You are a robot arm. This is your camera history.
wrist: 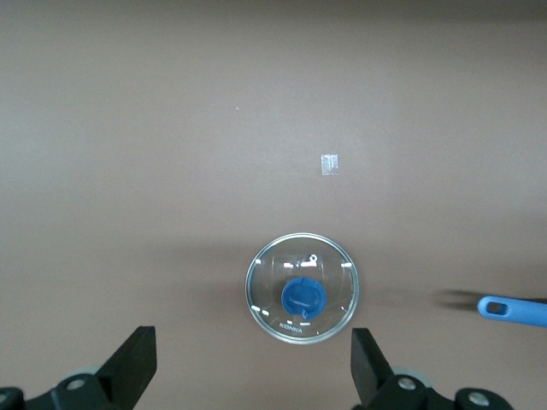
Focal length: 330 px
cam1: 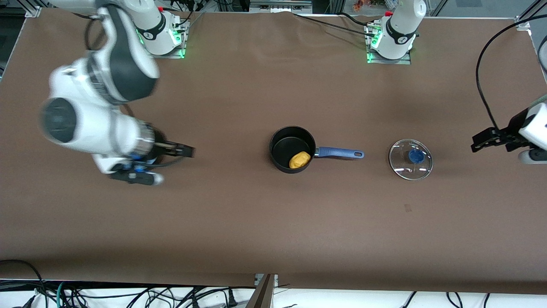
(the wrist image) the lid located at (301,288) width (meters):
0.17
